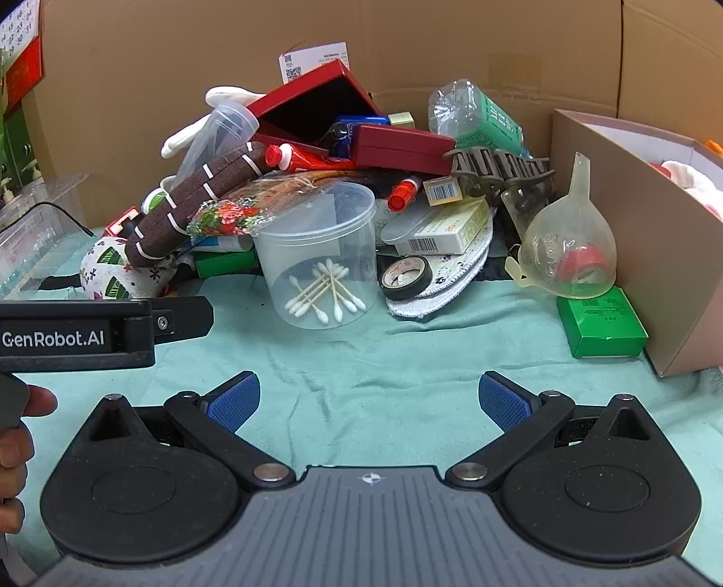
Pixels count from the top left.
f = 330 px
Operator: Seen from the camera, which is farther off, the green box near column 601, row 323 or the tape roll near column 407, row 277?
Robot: The tape roll lies farther out.
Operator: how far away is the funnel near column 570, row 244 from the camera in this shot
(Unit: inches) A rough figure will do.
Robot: Close to 8 inches.
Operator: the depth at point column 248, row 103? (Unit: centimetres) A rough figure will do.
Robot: Its depth is about 27 centimetres.
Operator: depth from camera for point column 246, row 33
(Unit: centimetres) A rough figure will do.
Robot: Estimated at 30 centimetres.
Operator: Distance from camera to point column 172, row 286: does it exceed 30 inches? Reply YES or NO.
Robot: NO
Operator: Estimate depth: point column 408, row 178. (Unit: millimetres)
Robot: Point column 408, row 178 sits about 265 millimetres away.
